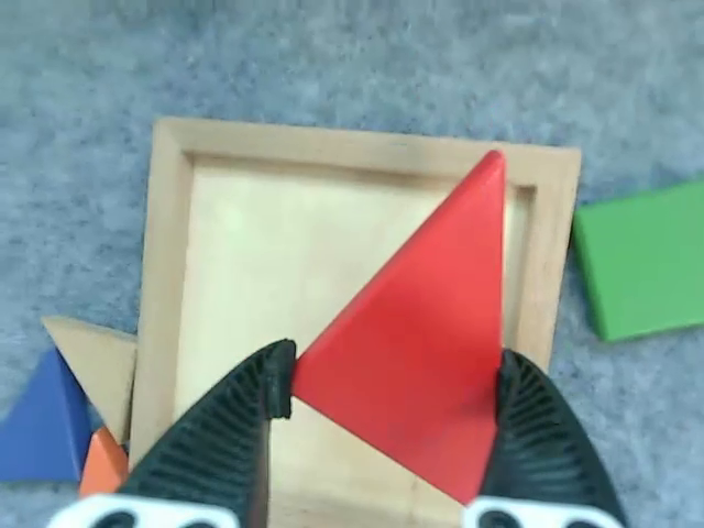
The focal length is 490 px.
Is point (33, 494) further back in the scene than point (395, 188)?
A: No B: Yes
B: Yes
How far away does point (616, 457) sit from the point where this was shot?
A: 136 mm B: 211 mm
A: 136 mm
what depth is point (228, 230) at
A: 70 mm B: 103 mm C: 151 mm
C: 151 mm
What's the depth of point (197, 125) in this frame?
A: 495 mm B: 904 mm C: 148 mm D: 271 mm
C: 148 mm
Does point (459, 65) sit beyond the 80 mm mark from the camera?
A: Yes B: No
A: Yes
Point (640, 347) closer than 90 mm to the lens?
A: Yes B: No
B: No
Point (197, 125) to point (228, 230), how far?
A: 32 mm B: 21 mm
A: 32 mm
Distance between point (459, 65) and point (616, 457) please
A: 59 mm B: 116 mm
B: 116 mm
